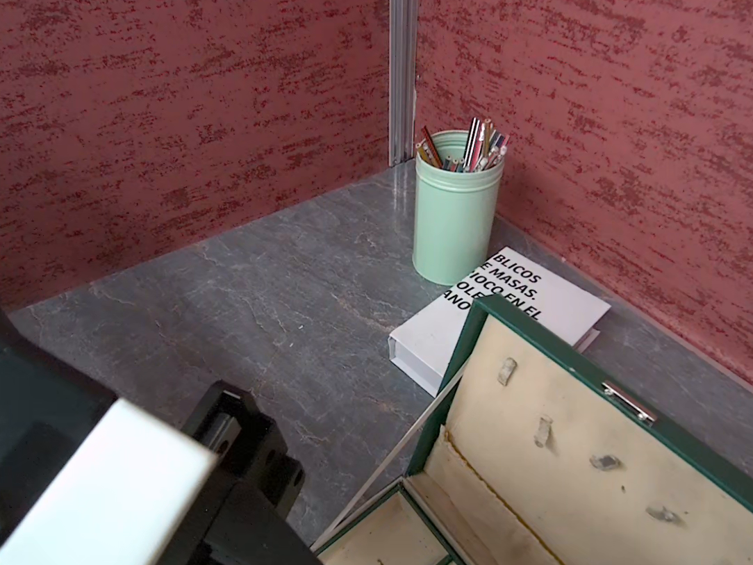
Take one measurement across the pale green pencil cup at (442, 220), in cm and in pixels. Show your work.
Real size ~ 9.6 cm
Opposite edges: (415, 219), (492, 223)
Size in pixels = sqrt((492 - 415)**2 + (223 - 219)**2) = 77 px
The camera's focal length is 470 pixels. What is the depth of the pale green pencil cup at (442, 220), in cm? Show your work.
Depth = focal length * real size / size in pixels = 470 * 9.6 / 77 = 58.6 cm
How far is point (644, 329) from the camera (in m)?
0.595
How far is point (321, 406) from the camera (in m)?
0.511
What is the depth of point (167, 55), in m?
0.594
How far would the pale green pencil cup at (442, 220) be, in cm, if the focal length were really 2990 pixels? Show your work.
Depth = focal length * real size / size in pixels = 2990 * 9.6 / 77 = 372.8 cm
